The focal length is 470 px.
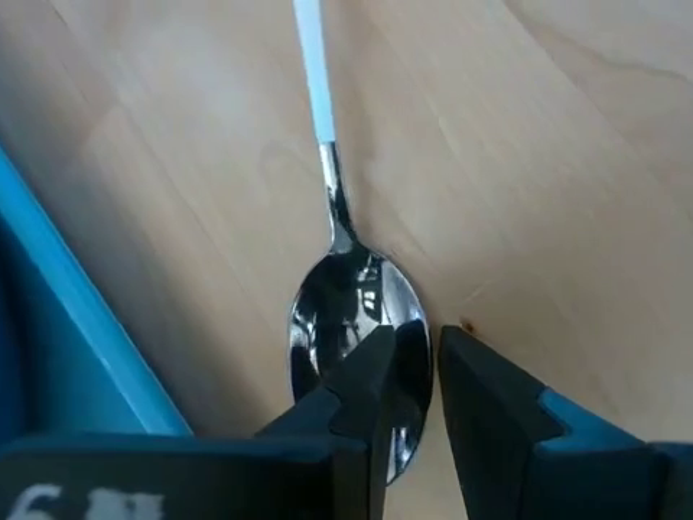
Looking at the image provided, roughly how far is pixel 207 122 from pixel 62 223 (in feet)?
0.205

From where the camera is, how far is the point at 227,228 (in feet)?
0.408

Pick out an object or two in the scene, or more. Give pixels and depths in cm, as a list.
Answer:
- spoon [348, 312]: 10.8 cm

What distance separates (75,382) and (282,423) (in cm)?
11.8

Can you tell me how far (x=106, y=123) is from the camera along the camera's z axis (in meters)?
0.138

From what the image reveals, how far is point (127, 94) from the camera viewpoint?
0.439ft

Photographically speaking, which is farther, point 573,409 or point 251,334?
point 251,334

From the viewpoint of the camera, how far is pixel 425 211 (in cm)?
10.3

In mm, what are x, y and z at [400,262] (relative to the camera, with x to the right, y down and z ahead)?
(12, 1, 106)

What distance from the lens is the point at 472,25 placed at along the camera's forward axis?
0.311 feet

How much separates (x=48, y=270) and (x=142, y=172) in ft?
0.118

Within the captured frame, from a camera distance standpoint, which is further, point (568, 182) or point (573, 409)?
point (568, 182)

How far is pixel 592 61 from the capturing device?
0.284 feet

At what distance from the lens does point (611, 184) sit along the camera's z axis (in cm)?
8.7

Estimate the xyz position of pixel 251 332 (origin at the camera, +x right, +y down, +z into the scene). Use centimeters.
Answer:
(-2.5, 1.9, 12.4)

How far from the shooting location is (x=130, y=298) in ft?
0.462

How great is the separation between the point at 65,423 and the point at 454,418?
13.0cm

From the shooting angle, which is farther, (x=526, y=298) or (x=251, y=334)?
(x=251, y=334)
